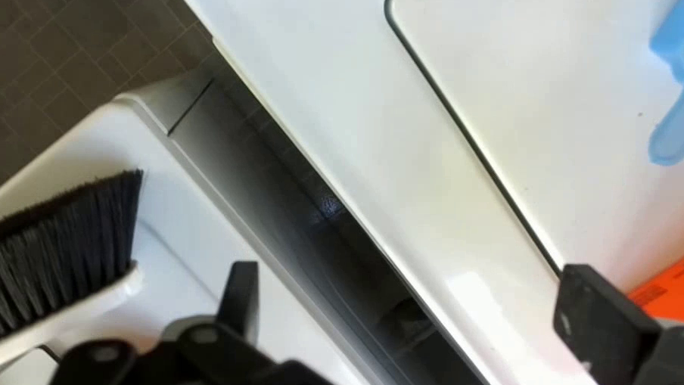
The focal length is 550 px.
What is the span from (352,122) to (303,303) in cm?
12.4

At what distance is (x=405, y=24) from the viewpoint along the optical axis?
0.333 meters

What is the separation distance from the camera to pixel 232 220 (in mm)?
340

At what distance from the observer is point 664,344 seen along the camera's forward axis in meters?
0.118

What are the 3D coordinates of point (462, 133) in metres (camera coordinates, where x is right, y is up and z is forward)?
(0.075, 0.036, 0.355)

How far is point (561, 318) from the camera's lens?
0.532 ft

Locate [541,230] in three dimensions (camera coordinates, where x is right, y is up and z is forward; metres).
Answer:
(0.133, -0.026, 0.383)

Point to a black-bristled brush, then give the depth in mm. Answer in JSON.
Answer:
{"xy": [17, 258], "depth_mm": 276}

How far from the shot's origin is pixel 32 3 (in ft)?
3.680

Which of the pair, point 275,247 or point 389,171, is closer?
point 389,171

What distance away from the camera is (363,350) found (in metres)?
0.422

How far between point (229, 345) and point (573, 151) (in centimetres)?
31.7

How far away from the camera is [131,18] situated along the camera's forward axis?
3.814ft

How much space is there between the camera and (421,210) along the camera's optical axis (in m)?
0.361

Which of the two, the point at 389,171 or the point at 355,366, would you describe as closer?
the point at 389,171

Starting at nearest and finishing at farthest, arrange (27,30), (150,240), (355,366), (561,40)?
(150,240), (561,40), (355,366), (27,30)

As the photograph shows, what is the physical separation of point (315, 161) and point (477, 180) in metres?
0.106

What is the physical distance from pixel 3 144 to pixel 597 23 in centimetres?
121.2
